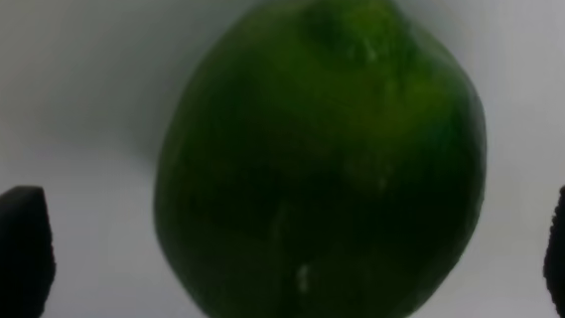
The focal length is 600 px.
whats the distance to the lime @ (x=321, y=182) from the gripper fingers 26 millimetres
